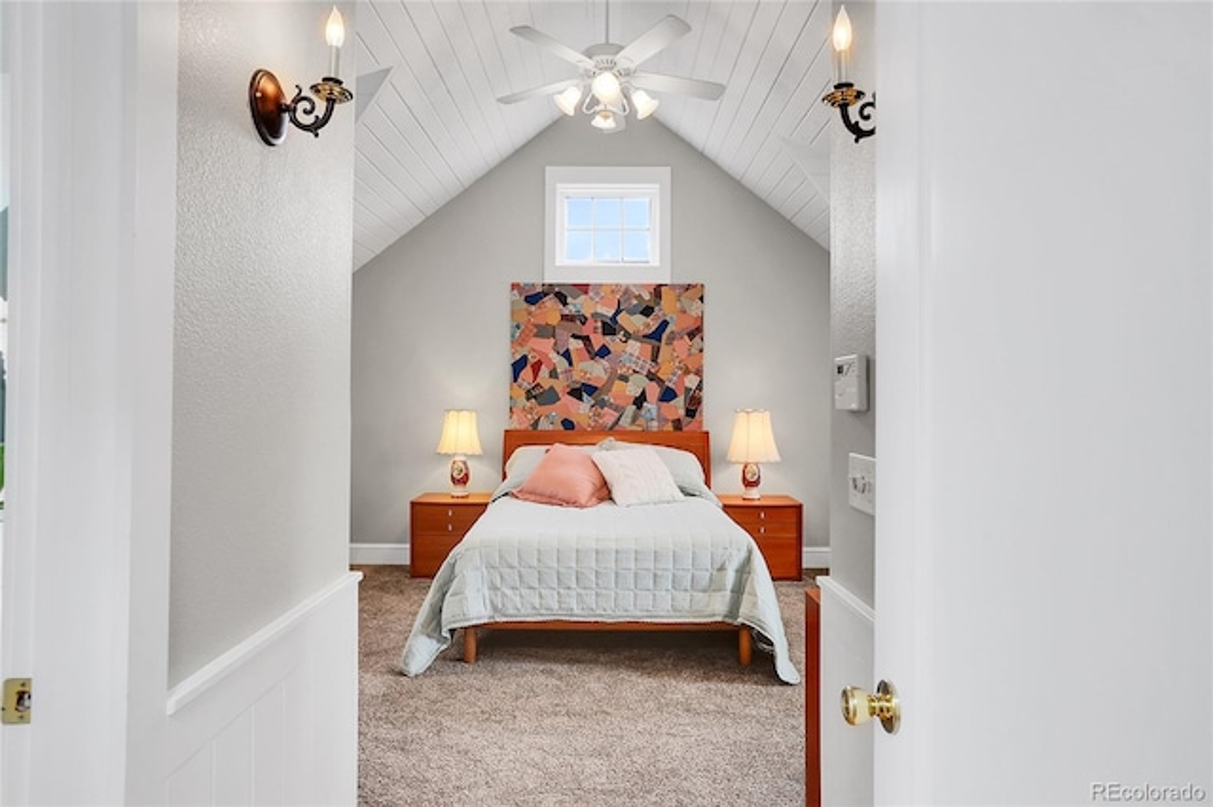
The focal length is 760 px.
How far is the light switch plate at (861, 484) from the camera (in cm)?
147.9
